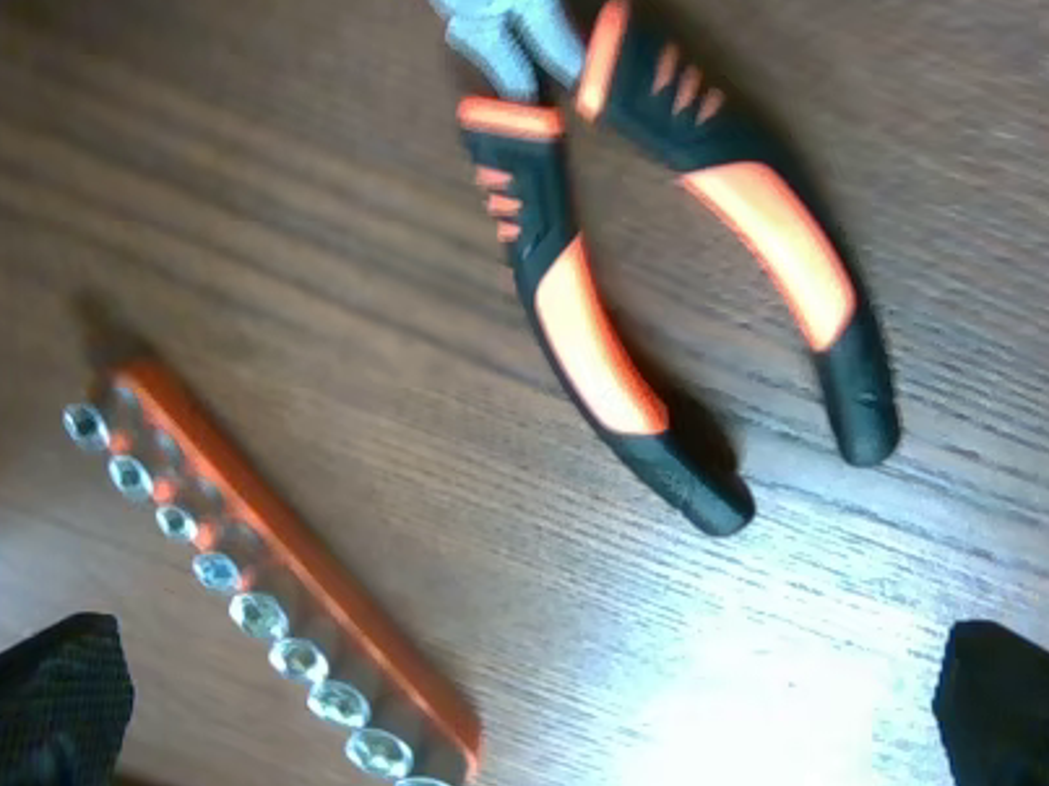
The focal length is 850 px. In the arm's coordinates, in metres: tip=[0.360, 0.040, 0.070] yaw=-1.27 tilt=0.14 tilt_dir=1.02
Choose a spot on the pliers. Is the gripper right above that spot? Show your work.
Pliers: at (599, 342)
Where the gripper would land: (569, 403)
Offset right in the picture ~ 0.006 m
Offset up in the picture ~ 0.018 m
Picture right, in the arm's axes = (cos(yaw), sin(yaw)) = (cos(-1.27), sin(-1.27)) = (0.296, -0.955)
Picture up, in the arm's axes = (-sin(yaw), cos(yaw)) = (0.955, 0.296)
Move = offset right * picture right + offset up * picture up = 0.006 * (0.296, -0.955) + 0.018 * (0.955, 0.296) = (0.019, 0.000) m
Target = tip + move = (0.360, 0.040) + (0.019, 0.000) = (0.379, 0.040) m
Distance to move = sqrt(0.019**2 + 0.000**2) = 0.019 m
Lined up (within 0.02 m)? 0.019 < 0.02, so yes
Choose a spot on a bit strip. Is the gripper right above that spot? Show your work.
Bit strip: at (266, 618)
Where the gripper would land: (569, 403)
Offset right in the picture ~ -0.061 m
Offset up in the picture ~ -0.044 m
Picture right, in the arm's axes = (cos(yaw), sin(yaw)) = (cos(-1.27), sin(-1.27)) = (0.296, -0.955)
Picture up, in the arm's axes = (-sin(yaw), cos(yaw)) = (0.955, 0.296)
Move = offset right * picture right + offset up * picture up = -0.061 * (0.296, -0.955) + (-0.044) * (0.955, 0.296) = (-0.060, 0.045) m
Target = tip + move = (0.360, 0.040) + (-0.060, 0.045) = (0.300, 0.085) m
Distance to move = sqrt((-0.060)**2 + 0.045**2) = 0.075 m
Lined up (within 0.02 m)? 0.075 >= 0.02, so no
